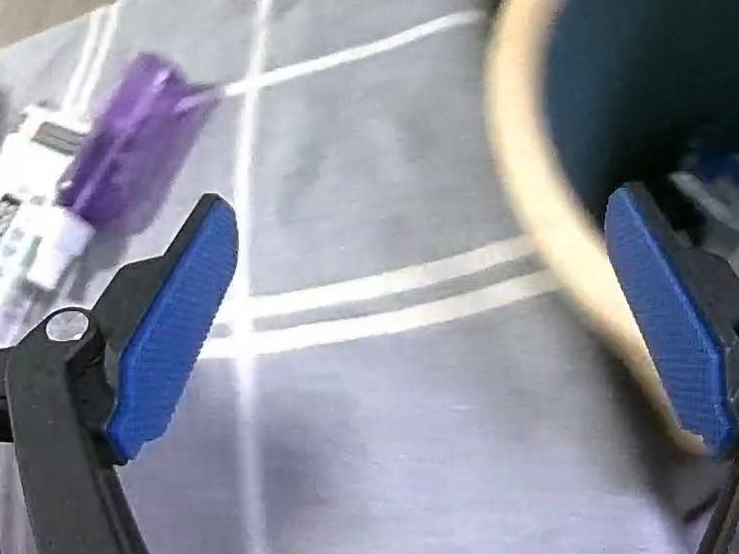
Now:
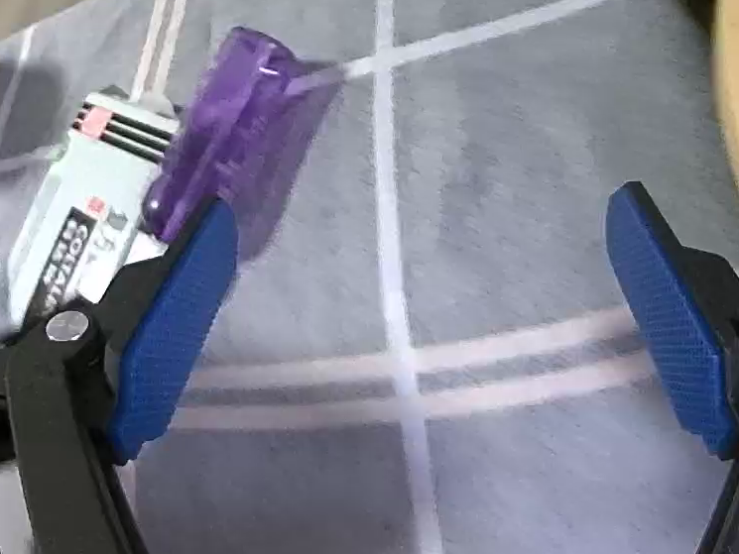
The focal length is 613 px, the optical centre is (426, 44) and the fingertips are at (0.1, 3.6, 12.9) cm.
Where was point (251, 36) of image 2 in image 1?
[152, 60]
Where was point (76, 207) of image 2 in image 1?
[8, 192]
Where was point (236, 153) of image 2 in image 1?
[133, 151]
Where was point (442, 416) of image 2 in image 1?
[267, 352]
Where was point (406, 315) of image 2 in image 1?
[247, 274]
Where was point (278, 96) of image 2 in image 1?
[170, 109]
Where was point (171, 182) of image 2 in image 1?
[80, 169]
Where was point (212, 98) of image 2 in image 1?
[117, 108]
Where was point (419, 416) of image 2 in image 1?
[250, 352]
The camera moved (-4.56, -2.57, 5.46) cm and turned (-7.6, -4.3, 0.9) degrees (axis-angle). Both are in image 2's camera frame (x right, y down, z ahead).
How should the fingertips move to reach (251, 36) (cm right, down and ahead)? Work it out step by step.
Same point in image 1: (152, 60)
Lens distortion: large, but it has little effect on this depth
Corrected for the turn = (152, 60) rotated by (7.6, 4.3, -0.9) degrees = (204, -17)
Parallax in y = -17 - 36 = -53 px
Pixels from centre = -17 - 44 = -61 px
Depth = (focal length * move down - pixels from centre * move ahead) / parallax = (613 * (-2.57) - (-61) * 5.46) / (-53) = (-1575.41 - (-333.06)) / (-53) = -1242.35 / (-53) = 23.4 cm
Right of the camera ~ -6.8 cm
Down from the camera ~ -0.3 cm
Offset = (right, down, depth) - fingertips = (-6.8, -0.3, 23.4) - (0.1, 3.6, 12.9) = (-6.9, -3.9, 10.5) cm
Is that point where the fingertips would close? no
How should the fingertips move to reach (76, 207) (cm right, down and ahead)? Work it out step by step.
Same point in image 1: (8, 192)
Lens distortion: too large to triangulate
Estimated depth ~ 22.3 cm
Right of the camera ~ -14.8 cm
Down from the camera ~ 6.9 cm
Offset = (right, down, depth) - fingertips = (-14.8, 6.9, 22.3) - (0.1, 3.6, 12.9) = (-14.9, 3.3, 9.4) cm
Is that point where the fingertips would close? no
